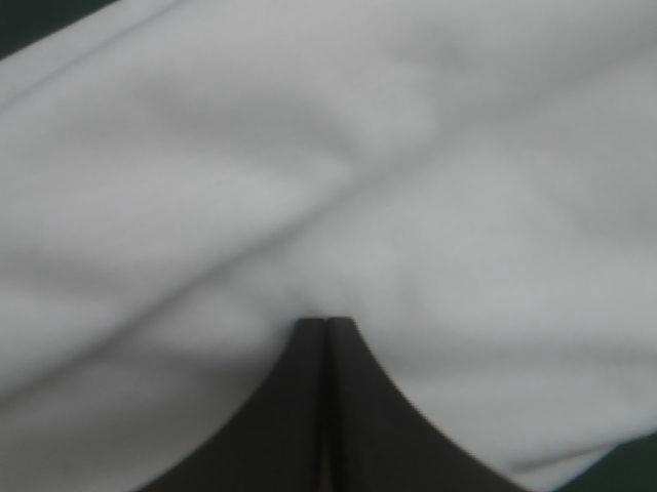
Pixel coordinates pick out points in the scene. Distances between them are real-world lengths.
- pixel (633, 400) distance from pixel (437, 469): 9.8 centimetres.
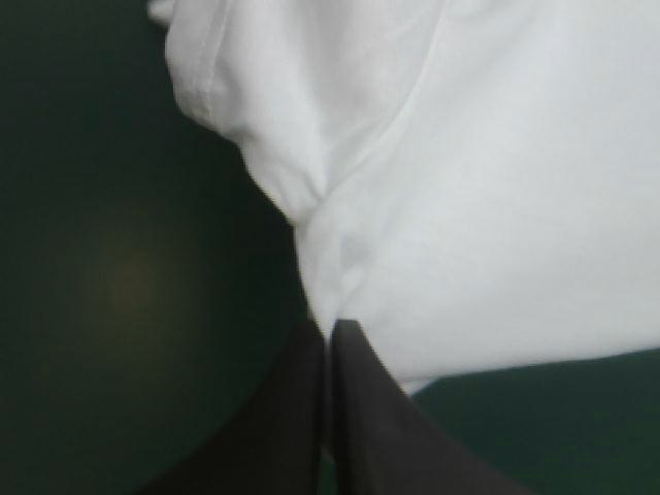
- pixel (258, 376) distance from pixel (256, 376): 0.1 centimetres.
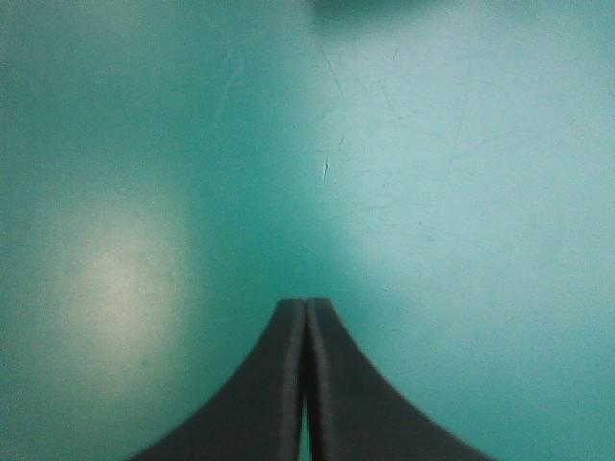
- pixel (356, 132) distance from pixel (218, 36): 8.9 centimetres.
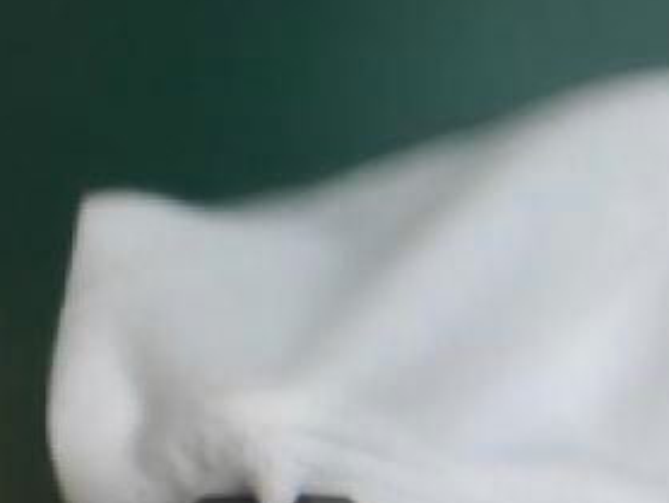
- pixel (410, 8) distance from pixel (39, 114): 8.8 centimetres.
